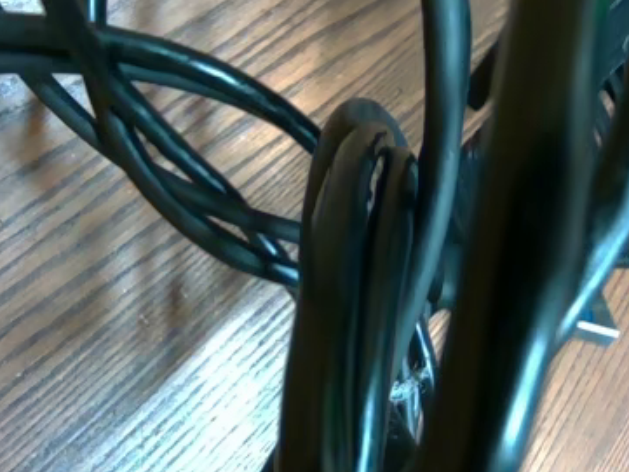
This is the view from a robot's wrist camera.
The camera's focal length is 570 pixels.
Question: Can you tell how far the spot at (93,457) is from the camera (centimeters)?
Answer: About 15.7 cm from the camera.

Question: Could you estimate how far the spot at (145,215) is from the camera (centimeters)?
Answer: I'd say 16.0 cm.

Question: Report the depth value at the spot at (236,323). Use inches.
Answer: Maybe 6.9 in.

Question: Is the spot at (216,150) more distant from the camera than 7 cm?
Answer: Yes.

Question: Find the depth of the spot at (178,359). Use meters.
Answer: I'd estimate 0.167 m.

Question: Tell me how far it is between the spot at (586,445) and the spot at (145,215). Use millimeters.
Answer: I'd say 240 mm.

